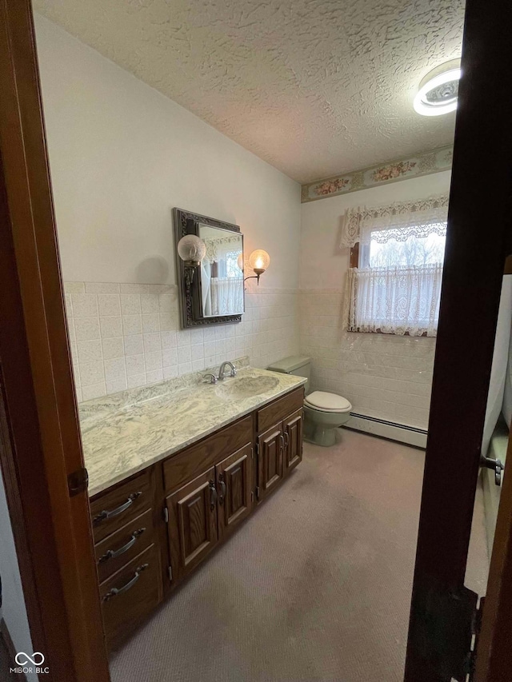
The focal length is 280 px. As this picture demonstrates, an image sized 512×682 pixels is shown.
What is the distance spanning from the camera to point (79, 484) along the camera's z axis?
67 centimetres

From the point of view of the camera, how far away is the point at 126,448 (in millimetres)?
1106

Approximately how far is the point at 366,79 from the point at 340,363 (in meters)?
2.13

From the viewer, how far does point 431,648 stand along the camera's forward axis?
1.28 feet

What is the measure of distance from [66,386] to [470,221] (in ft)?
2.54

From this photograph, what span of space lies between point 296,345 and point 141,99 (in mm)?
2307

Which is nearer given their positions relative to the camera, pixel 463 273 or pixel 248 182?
pixel 463 273

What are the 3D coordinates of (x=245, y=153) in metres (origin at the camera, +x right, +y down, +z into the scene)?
(-0.08, -1.43, 2.10)

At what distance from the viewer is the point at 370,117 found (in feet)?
5.73

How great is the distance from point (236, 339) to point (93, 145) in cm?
142

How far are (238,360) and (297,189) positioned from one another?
1.83 m

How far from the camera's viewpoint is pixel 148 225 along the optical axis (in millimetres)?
1539

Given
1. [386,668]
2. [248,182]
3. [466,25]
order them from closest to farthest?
1. [466,25]
2. [386,668]
3. [248,182]

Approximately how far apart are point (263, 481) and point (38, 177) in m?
1.78

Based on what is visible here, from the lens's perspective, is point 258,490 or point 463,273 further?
point 258,490

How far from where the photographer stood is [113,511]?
95cm

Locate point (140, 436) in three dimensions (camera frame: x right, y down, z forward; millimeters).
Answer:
(-503, 414, 1202)

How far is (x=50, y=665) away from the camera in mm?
662

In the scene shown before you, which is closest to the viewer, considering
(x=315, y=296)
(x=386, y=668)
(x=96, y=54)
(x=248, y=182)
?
(x=386, y=668)

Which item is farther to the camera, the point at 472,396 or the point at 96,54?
the point at 96,54

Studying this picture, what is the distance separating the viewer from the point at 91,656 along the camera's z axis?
0.72m

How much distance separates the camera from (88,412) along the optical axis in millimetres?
1346

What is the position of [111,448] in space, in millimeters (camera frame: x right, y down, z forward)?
(-580, 431, 1109)
